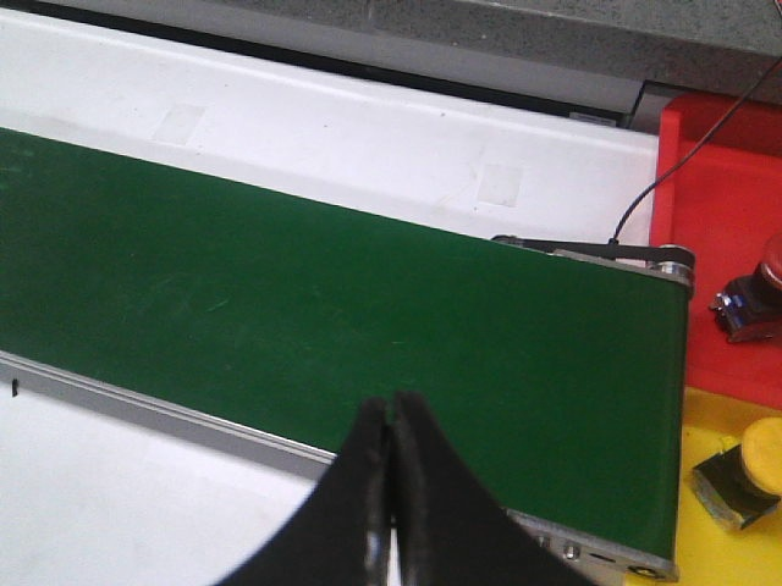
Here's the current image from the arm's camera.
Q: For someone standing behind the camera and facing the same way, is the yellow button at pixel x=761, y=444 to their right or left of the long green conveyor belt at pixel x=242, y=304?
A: right
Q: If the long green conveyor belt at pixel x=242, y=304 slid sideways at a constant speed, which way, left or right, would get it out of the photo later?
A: right
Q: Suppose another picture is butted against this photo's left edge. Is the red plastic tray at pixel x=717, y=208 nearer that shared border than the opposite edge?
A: no
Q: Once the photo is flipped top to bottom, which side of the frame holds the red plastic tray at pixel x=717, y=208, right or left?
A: right
